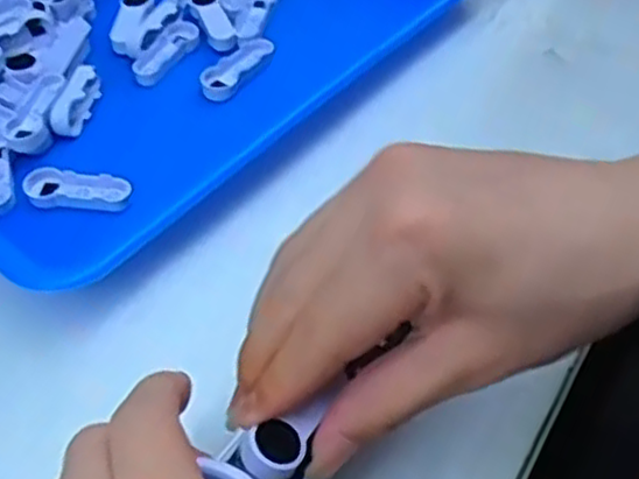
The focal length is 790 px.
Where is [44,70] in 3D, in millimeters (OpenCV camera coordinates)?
(-149, -92, 431)

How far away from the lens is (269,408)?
0.813ft

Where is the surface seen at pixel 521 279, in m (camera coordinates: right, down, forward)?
(0.057, 0.011, 0.221)

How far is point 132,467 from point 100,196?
0.647 feet

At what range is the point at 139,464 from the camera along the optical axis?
0.695 ft

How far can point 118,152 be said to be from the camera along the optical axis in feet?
1.331

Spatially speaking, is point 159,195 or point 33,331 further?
point 159,195

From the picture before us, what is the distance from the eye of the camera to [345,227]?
0.230 m

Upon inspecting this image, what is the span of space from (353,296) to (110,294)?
165 millimetres

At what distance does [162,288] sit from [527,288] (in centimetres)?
19.4

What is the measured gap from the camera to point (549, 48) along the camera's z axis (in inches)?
18.21

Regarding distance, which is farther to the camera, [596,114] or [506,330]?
[596,114]

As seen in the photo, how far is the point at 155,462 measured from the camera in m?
0.211

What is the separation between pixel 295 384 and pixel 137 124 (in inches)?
8.84

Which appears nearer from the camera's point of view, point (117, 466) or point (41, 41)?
point (117, 466)

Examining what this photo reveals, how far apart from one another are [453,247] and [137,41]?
0.292 metres

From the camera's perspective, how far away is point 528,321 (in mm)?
229

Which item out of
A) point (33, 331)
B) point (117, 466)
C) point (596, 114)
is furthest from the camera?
point (596, 114)

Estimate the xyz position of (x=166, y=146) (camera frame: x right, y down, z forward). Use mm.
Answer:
(-79, -48, 410)

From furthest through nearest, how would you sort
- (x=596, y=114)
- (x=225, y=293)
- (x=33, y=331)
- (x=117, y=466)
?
(x=596, y=114) > (x=225, y=293) > (x=33, y=331) > (x=117, y=466)

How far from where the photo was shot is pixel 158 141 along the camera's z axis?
1.349ft

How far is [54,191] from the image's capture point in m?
0.387

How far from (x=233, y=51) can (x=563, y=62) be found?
192mm
